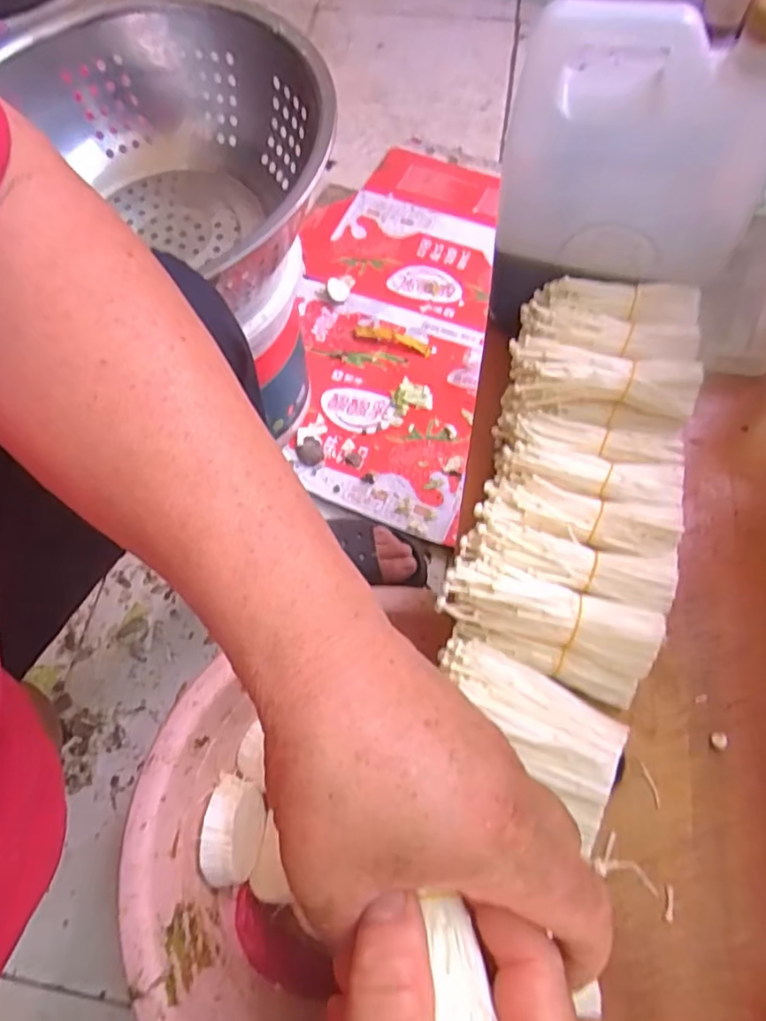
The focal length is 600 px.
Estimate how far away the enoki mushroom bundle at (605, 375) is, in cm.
40.5
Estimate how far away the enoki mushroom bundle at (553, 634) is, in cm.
37.2
